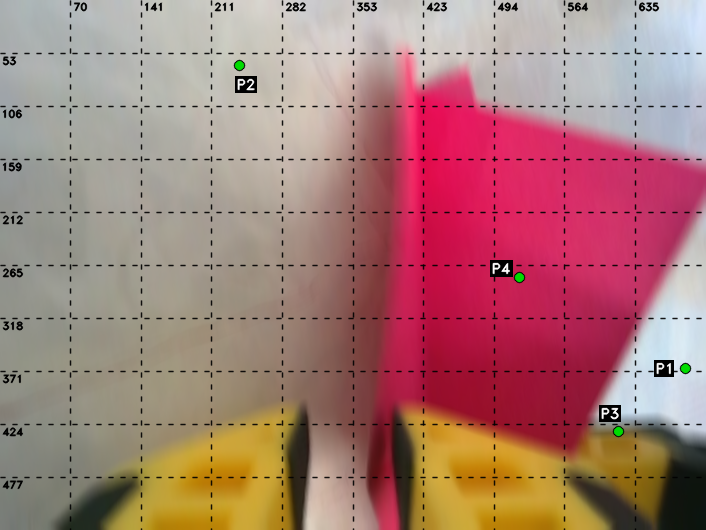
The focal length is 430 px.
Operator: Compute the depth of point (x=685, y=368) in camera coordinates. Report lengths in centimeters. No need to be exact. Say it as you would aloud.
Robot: Thirty-three centimetres.
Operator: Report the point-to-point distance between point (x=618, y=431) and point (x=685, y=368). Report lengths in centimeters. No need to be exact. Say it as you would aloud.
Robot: Twenty-six centimetres.
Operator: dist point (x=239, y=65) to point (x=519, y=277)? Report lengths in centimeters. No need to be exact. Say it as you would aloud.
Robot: Nine centimetres.
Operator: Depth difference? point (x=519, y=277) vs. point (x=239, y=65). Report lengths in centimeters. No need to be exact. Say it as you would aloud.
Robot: Three centimetres.
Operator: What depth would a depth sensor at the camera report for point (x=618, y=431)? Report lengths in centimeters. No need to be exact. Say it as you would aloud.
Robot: Fourteen centimetres.
